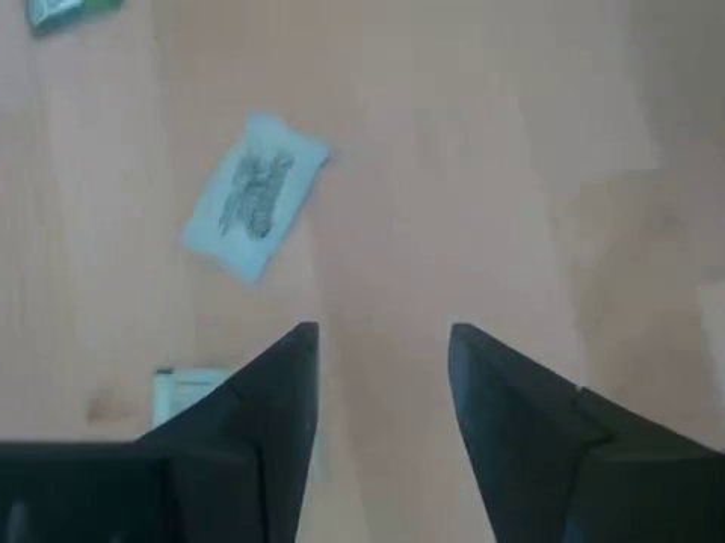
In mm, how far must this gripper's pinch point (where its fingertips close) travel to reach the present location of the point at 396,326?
74

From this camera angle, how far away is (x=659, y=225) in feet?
0.635

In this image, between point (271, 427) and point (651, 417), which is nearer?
point (271, 427)

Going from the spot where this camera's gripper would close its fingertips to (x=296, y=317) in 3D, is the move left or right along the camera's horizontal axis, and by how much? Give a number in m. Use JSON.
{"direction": "left", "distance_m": 0.029}

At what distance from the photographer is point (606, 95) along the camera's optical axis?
0.199m

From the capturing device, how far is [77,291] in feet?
0.583

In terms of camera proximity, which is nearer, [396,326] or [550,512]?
[550,512]

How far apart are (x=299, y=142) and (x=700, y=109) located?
0.159 metres

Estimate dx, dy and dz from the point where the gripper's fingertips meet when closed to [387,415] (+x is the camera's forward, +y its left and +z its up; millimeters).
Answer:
(69, -4, -34)

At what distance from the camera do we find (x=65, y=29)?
190 millimetres

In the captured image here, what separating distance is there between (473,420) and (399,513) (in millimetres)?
103

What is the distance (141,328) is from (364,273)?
0.085m

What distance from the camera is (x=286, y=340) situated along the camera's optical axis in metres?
0.093

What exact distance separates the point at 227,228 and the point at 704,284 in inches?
7.14

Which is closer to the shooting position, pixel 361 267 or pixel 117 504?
pixel 117 504

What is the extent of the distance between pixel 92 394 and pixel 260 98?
0.128m

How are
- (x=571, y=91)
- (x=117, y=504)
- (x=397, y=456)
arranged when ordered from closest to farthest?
(x=117, y=504) → (x=397, y=456) → (x=571, y=91)

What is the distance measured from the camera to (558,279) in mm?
189

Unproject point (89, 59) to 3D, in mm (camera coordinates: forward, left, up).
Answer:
(189, 109, 85)

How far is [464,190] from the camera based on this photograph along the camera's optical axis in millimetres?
191

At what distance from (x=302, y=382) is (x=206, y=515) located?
1.56 inches

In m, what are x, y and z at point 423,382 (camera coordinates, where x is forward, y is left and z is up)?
(0.181, -0.022, -0.041)

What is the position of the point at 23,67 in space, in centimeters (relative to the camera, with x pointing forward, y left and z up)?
(18.7, 13.5, 8.2)

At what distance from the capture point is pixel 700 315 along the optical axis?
190 mm

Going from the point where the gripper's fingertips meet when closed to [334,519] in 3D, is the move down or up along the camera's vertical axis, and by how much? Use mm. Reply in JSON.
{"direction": "down", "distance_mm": 70}

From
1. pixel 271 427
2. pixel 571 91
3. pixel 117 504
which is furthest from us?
pixel 571 91

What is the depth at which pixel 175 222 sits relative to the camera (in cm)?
18.3
